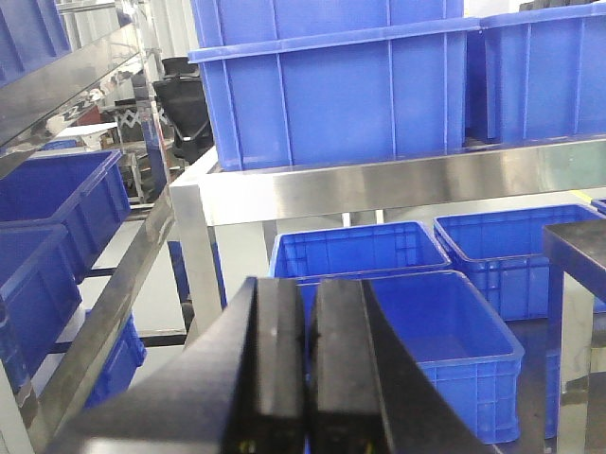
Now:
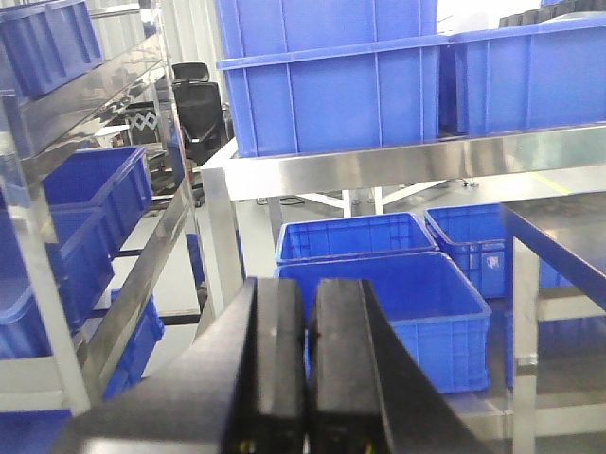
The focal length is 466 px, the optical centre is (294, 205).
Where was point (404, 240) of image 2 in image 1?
[411, 251]
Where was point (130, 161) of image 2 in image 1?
[102, 168]
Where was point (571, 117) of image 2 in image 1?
out of view
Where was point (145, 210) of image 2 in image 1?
[122, 221]
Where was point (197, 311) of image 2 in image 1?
[182, 331]
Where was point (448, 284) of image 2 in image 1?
[465, 308]
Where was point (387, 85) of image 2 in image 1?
[403, 81]
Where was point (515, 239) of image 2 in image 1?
[565, 274]
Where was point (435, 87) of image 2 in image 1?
[462, 83]
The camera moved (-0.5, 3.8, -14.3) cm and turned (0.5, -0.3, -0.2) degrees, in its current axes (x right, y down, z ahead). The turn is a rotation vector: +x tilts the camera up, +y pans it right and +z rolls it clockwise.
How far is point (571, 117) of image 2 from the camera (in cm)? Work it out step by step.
Match in image 1: out of view, so can't triangulate
Depth by eye: about 75.8 cm
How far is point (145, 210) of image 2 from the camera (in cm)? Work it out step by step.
Match in image 1: (122, 221)
Lens distortion: small
Without the rotation = (122, 221) rotated by (-0.5, 0.3, 0.2) degrees = (125, 224)
Shift in x = 125 - 145 = -20 px
Pixels from centre = 125 - 294 = -169 px
Depth = (focal length * move right - pixels from centre * move ahead) / shift = (466 * (-0.5) - (-169) * (-14.3)) / (-20) = (-233 - 2416.7) / (-20) = -2649.7 / (-20) = 132.5 cm
